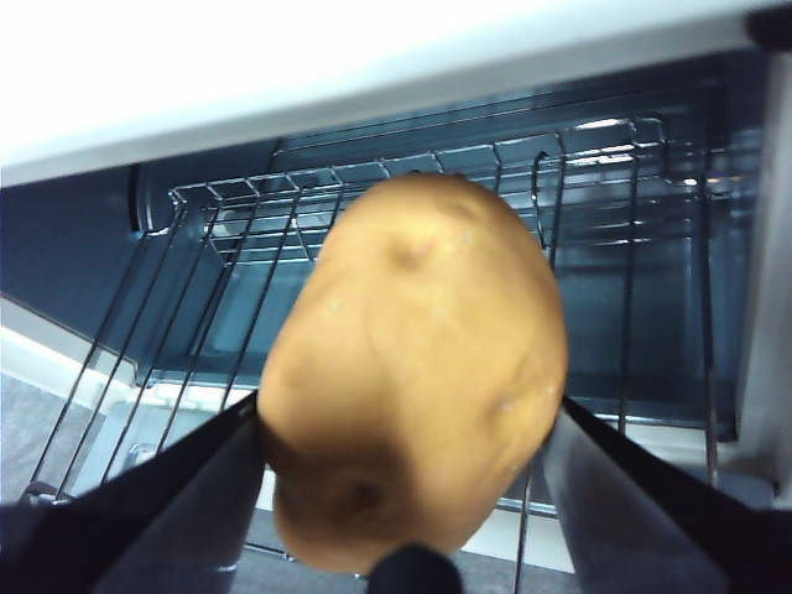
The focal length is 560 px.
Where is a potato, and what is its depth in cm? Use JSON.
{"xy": [416, 365], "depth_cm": 9.7}
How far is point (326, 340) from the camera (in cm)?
10.0
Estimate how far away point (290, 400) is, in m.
0.102
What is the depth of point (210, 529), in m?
0.097
